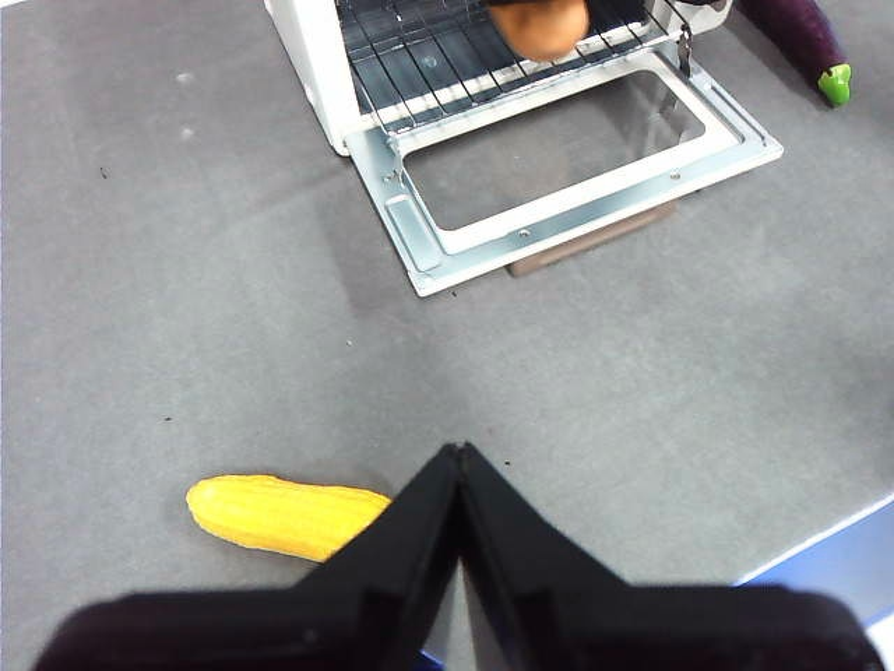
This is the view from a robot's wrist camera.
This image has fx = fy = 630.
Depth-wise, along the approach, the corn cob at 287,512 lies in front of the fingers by 20 centimetres.
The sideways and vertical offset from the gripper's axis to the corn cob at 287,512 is 10 centimetres to the left and 15 centimetres down.
